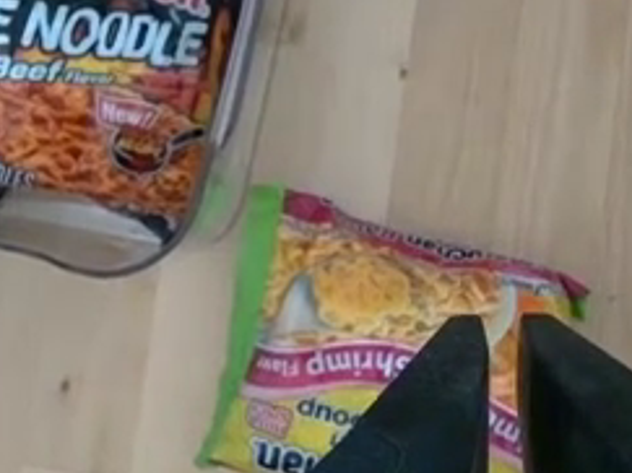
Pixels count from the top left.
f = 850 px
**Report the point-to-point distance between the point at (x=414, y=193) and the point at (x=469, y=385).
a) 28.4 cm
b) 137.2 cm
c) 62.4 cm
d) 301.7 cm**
a

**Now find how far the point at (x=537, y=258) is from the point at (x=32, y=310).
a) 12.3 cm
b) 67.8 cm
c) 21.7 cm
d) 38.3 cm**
c

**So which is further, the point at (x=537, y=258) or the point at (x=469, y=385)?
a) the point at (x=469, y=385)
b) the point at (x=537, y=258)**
b

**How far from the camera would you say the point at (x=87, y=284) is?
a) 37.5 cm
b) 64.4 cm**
a

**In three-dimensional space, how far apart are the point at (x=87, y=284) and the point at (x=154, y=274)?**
2.9 cm

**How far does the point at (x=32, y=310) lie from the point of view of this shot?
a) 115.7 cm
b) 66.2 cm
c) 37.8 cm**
c

